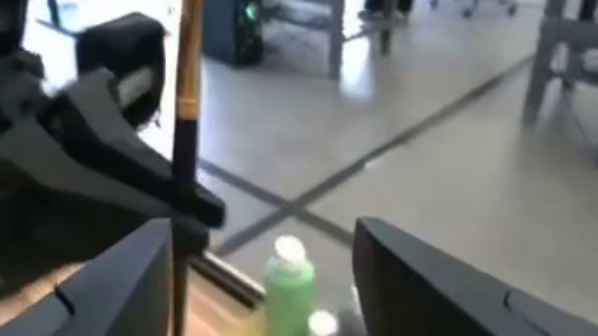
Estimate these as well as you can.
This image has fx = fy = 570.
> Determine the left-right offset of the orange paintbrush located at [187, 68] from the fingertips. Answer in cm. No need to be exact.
left 2 centimeters
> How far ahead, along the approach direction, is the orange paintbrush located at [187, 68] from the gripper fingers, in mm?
~70 millimeters
